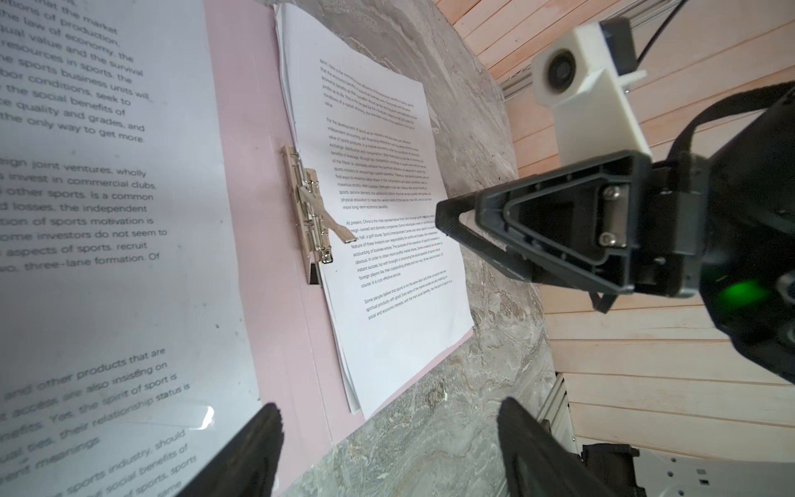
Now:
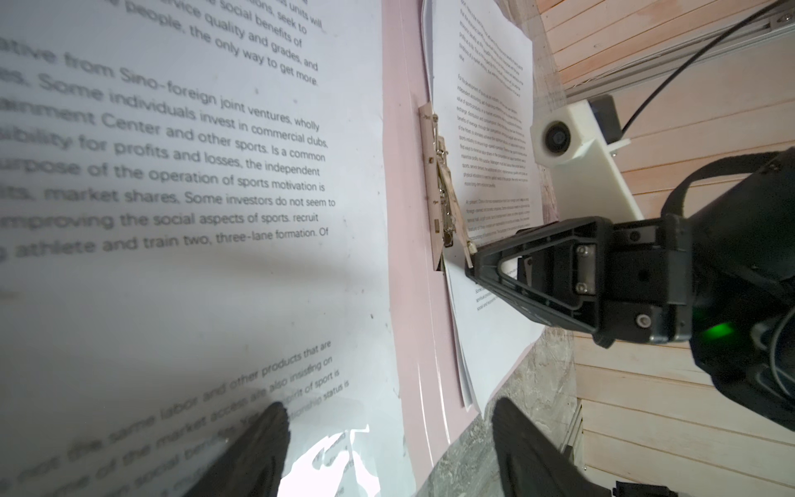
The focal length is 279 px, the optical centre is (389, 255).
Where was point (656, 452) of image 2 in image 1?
[638, 412]
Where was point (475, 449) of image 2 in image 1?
[397, 434]
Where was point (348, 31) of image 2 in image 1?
[181, 88]
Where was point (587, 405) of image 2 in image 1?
[568, 377]
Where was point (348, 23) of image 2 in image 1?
[181, 82]
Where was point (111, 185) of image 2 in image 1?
out of view
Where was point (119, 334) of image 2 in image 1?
out of view
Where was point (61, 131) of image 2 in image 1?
out of view
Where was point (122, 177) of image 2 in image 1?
out of view
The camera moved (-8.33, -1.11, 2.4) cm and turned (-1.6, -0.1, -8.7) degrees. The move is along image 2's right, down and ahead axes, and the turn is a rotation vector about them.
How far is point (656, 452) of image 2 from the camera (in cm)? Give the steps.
In image 1: (638, 412)
Lens distortion: small, but non-square pixels can throw off triangulation
Estimated depth ≈ 61.2 cm
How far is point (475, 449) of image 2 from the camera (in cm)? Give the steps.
In image 1: (397, 434)
Lens distortion: small, but non-square pixels can throw off triangulation
Estimated depth ≈ 22.8 cm
